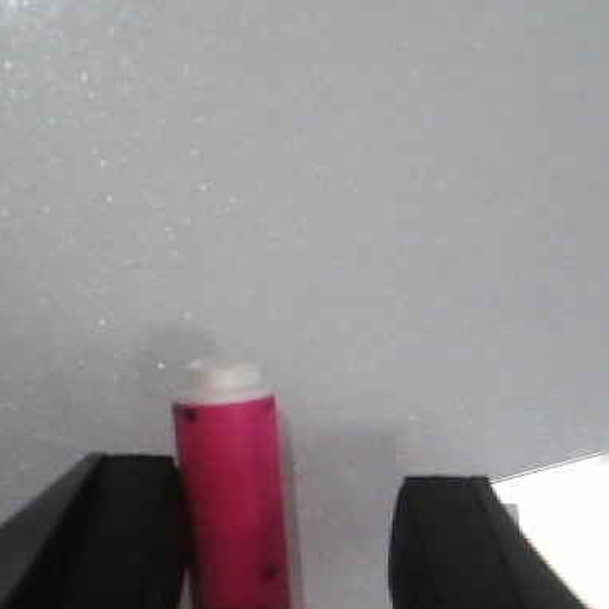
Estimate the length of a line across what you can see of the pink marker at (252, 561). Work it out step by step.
Actual span ~ 1.4 cm
Edge pixels: (193, 568), (289, 558)
Span in the image = sqrt((289 - 193)**2 + (568 - 558)**2) = 97 px
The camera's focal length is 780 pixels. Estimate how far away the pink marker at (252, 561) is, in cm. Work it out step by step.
Distance from the camera = focal length * actual span / span in the image = 780 * 1.4 / 97 = 11.3 cm
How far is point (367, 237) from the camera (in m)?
0.142
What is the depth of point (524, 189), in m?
0.145
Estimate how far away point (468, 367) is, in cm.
14.5
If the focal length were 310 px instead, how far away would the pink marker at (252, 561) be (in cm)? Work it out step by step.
Distance from the camera = focal length * actual span / span in the image = 310 * 1.4 / 97 = 4.5 cm
